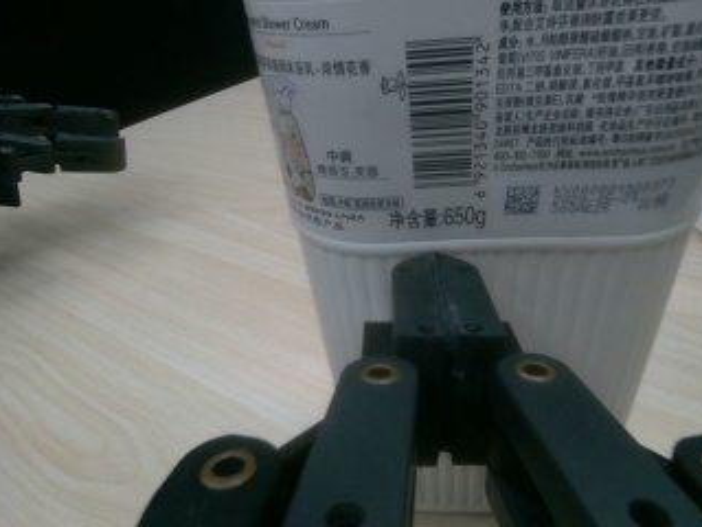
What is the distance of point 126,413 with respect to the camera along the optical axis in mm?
235

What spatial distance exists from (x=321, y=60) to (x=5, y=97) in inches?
14.76

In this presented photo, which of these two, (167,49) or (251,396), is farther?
(167,49)

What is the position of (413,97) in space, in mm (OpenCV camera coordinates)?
(10, -27, 78)

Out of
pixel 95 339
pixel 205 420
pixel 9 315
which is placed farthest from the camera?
pixel 9 315

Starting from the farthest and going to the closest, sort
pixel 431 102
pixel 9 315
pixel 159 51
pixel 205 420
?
pixel 159 51
pixel 9 315
pixel 205 420
pixel 431 102

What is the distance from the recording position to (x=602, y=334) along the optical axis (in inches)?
4.02

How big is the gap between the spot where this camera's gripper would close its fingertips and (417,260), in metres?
0.019

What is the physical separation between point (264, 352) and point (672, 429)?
0.632 feet

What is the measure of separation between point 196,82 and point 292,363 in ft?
4.517

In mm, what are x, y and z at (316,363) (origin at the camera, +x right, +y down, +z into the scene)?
(-17, 51, 244)

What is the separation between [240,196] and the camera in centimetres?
40.5

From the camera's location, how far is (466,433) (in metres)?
0.080

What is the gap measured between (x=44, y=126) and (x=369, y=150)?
36.0cm

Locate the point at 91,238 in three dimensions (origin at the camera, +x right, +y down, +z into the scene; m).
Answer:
(-0.199, -0.019, 0.381)

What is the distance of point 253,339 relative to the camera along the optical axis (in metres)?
0.264

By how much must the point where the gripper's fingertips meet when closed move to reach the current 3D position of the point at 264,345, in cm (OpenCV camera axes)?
(-6.3, 3.6, 14.8)

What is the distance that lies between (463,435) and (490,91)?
58 mm

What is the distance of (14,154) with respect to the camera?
0.303 m

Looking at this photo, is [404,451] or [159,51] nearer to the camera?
[404,451]

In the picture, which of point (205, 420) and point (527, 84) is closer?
point (527, 84)

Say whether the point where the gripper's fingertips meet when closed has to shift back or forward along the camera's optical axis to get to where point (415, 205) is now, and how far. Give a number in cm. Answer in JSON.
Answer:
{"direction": "back", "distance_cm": 2.2}

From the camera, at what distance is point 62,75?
1.095 meters

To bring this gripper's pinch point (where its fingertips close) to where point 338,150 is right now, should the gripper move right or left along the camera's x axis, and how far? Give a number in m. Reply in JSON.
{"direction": "left", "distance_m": 0.020}

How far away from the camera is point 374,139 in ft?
0.294

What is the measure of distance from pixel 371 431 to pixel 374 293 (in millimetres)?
46

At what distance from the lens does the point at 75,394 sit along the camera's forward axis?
250 millimetres
